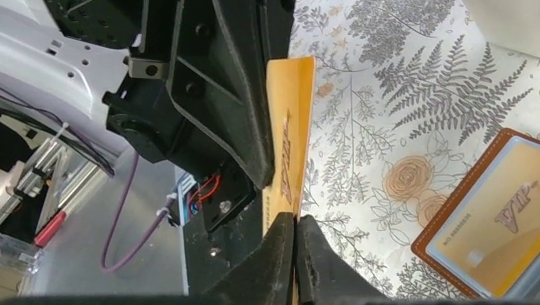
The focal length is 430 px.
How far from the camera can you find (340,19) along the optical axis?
52.5 centimetres

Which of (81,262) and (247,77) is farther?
(81,262)

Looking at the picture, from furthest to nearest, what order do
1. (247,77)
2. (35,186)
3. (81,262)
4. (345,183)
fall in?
(35,186) > (81,262) > (345,183) > (247,77)

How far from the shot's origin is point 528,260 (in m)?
0.219

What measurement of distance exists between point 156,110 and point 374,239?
0.251 m

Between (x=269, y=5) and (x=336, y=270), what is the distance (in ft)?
0.432

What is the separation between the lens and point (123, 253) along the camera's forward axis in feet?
1.969

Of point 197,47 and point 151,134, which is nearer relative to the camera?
point 197,47

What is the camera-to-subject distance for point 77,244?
2.451 feet

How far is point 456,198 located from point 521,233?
0.050 m

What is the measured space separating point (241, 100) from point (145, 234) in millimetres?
434

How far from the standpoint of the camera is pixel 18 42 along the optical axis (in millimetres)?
408

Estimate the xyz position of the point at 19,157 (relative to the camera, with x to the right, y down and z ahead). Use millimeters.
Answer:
(-807, 18, 1447)

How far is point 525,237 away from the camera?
0.742 feet

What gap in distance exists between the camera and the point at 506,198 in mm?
247

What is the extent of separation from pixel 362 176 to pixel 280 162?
20.7cm

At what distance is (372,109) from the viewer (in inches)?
15.52

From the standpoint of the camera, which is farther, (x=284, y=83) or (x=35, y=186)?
(x=35, y=186)

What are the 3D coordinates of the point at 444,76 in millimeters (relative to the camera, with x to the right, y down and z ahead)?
(145, -63, 351)

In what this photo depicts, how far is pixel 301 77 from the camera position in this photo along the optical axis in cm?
14.1

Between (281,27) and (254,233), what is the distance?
0.859 feet

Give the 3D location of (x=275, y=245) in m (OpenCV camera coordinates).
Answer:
(0.002, 0.023, 0.108)

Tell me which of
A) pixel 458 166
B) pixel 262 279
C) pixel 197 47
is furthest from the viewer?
pixel 458 166
